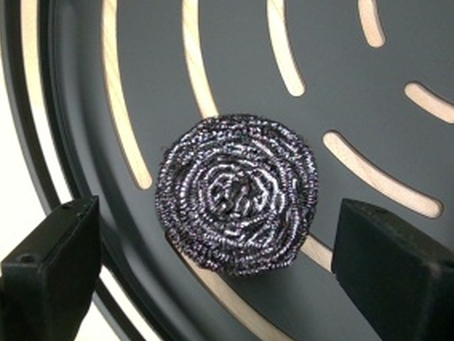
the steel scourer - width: 5.4 centimeters
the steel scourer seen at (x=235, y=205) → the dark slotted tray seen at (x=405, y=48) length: 11.1 centimeters
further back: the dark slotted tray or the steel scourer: The dark slotted tray
